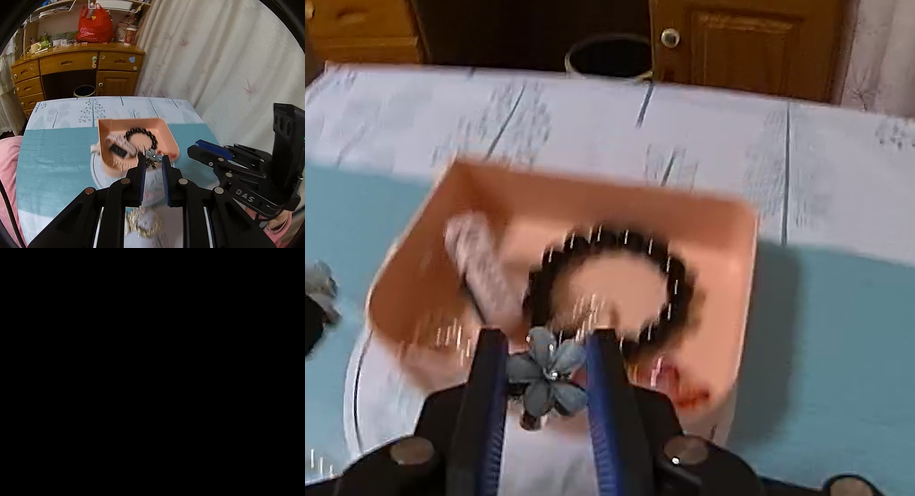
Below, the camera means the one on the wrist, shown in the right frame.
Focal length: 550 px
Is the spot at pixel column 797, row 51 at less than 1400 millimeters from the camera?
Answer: Yes.
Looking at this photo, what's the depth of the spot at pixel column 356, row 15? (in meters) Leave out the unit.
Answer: 1.039
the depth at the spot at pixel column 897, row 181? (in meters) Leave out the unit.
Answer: 0.344
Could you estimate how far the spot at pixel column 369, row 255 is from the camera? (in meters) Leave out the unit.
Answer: 0.332
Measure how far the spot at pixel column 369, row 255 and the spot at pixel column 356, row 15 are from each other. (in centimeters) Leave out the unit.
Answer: 96.2
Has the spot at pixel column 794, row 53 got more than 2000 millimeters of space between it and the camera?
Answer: No.
